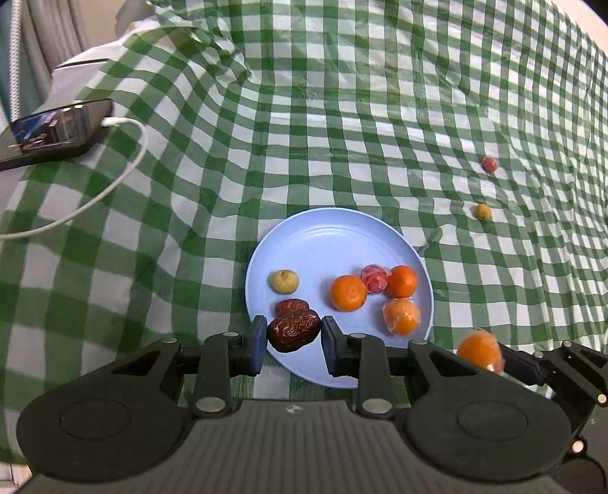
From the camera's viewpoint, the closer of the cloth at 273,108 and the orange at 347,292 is the orange.
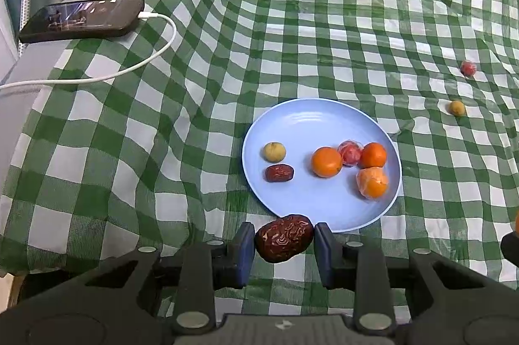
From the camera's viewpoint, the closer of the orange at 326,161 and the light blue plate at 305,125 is the orange.
